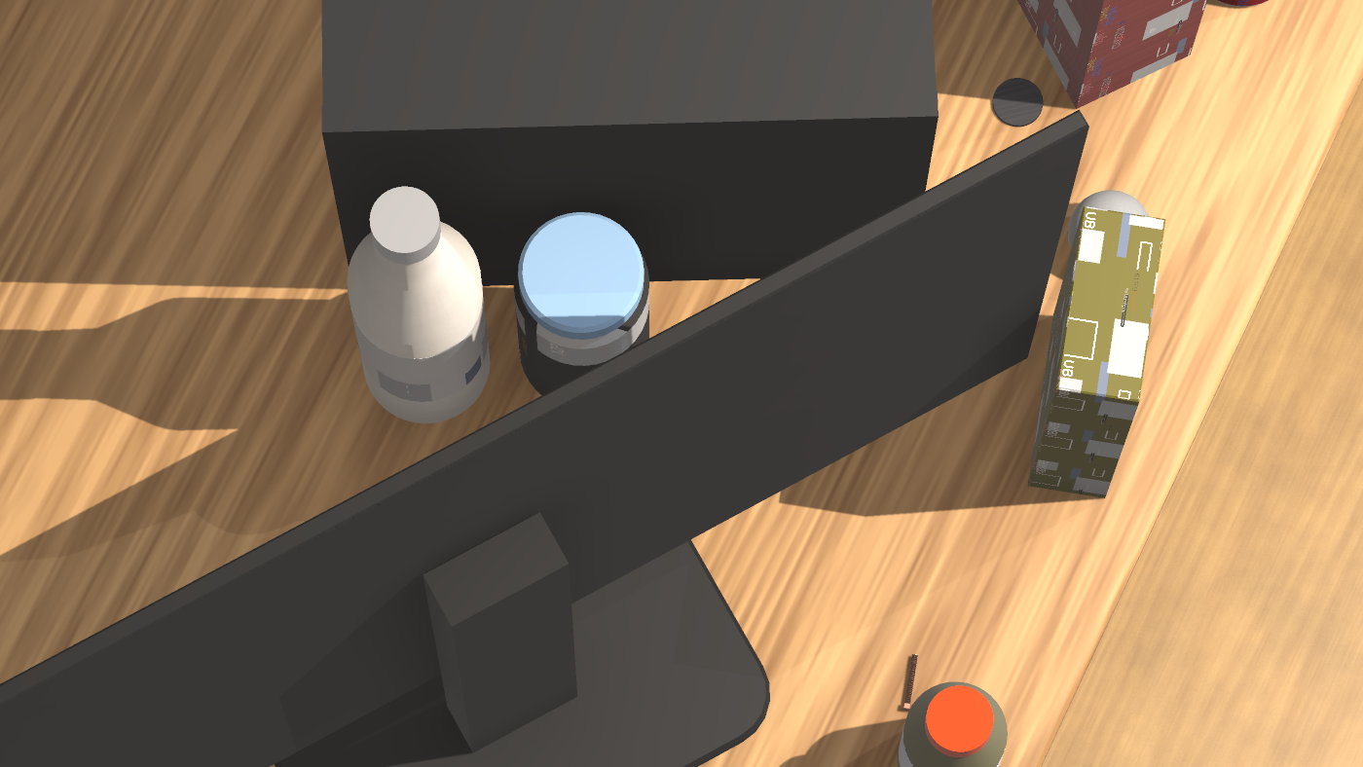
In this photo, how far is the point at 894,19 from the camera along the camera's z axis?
7.333ft

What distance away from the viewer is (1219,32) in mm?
2490

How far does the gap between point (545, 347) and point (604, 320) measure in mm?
45

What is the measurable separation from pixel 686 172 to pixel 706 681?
25.4 cm

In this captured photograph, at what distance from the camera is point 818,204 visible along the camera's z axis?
7.688ft

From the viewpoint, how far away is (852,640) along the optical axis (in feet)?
7.907

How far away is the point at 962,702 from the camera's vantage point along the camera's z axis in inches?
90.58

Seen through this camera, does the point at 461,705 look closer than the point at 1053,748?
Yes

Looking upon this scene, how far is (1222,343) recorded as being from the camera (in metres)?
2.449

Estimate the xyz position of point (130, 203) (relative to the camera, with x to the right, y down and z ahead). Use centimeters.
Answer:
(-26.3, -8.6, 246.4)

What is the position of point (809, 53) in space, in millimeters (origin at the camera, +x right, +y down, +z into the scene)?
(55, -143, 2231)

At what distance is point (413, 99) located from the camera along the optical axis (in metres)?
2.224

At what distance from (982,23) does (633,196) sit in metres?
0.253

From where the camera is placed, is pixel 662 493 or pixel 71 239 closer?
pixel 662 493

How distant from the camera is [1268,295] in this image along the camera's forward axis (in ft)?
11.160

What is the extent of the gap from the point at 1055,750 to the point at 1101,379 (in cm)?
108.8
